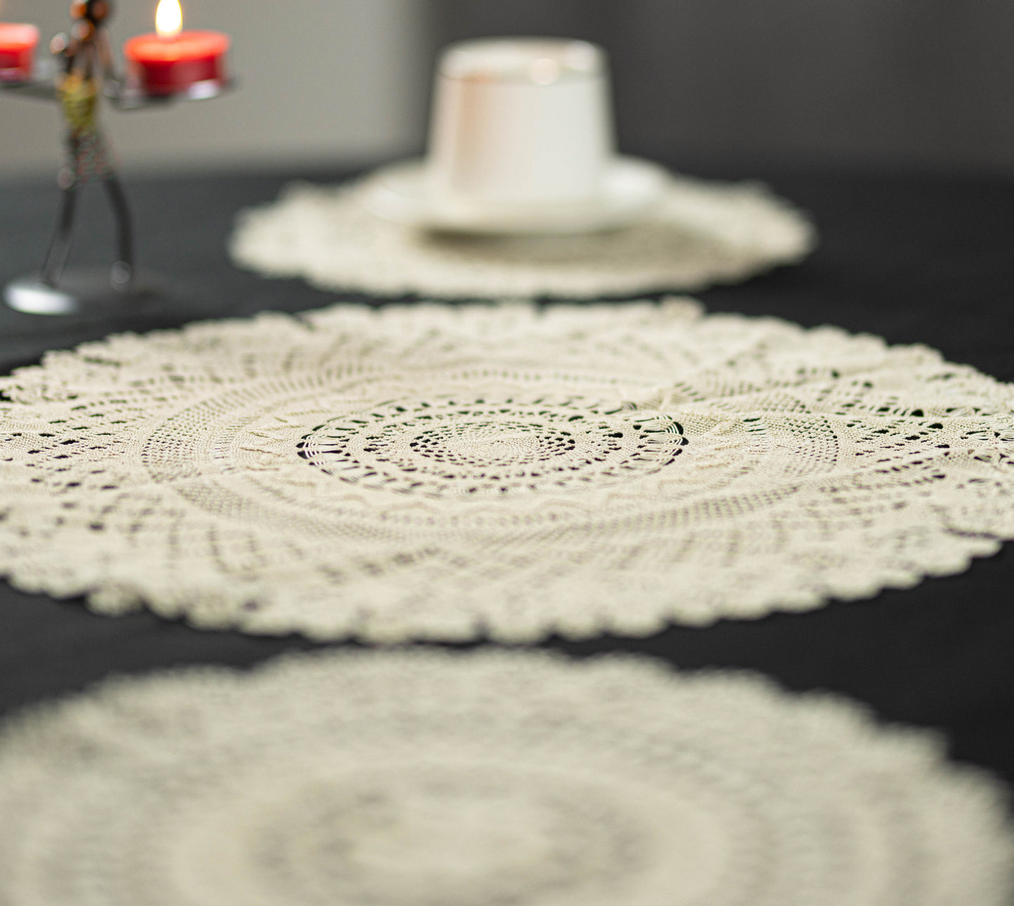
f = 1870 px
what depth is the white cup @ <521, 123> at
Answer in millimetres. Approx. 869 mm.
The white cup @ <521, 123>: how wide (millimetres)? Approx. 88 mm.
What is the longest measurement of the white saucer (millimetres)? Approx. 139 mm.
How long is the cream crochet textile @ <523, 266> (millimetres)? Approx. 273 mm.
